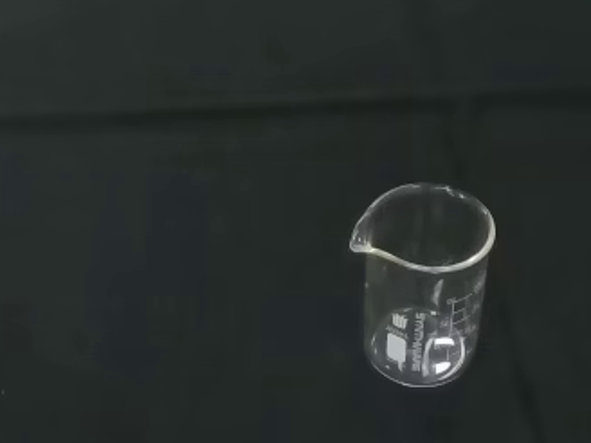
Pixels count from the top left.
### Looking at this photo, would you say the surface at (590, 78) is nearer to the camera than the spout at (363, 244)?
no

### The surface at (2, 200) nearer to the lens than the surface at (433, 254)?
no

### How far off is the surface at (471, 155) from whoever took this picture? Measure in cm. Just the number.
77.4

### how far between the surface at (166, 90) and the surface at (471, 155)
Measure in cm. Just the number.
23.1

